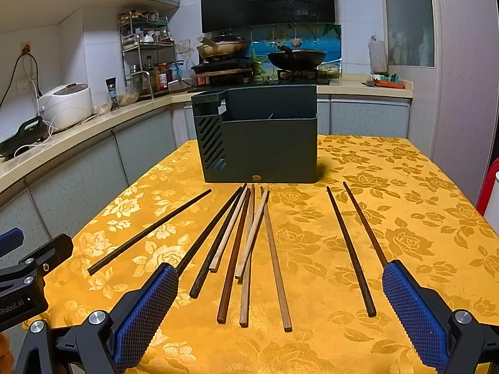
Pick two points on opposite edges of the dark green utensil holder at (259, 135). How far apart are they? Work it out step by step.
Physical size: about 17.1 cm
Opposite edges: (254, 86), (255, 182)
Size in pixels = sqrt((255 - 254)^2 + (182 - 86)^2) = 96 px
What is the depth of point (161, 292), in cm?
8.9
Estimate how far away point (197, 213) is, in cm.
36.8
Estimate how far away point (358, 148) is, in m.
0.587
